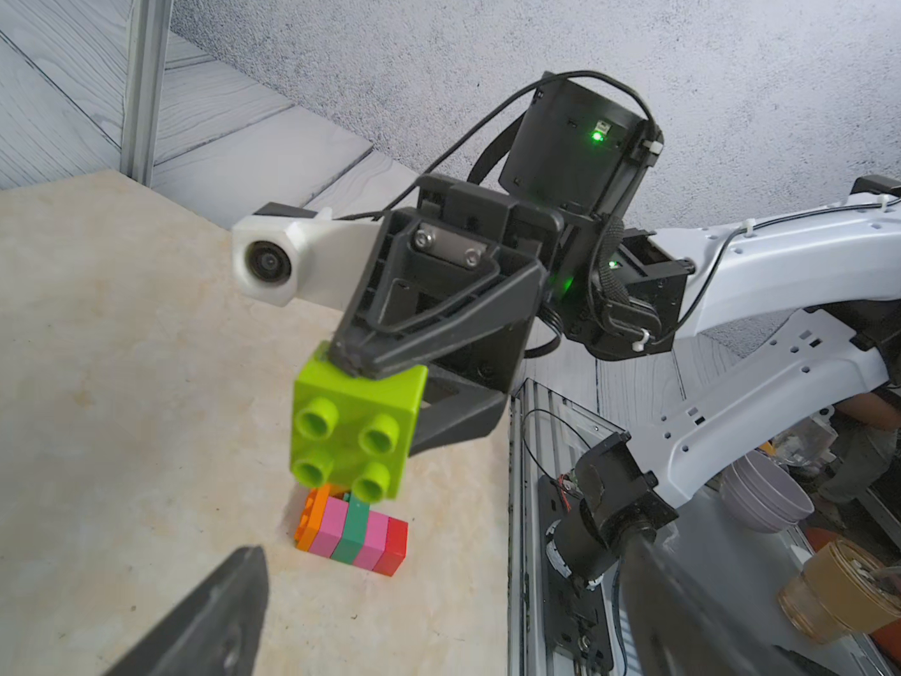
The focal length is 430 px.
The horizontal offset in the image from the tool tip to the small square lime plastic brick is 2 cm left.
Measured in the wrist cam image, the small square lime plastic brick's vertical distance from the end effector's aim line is 2 cm up.
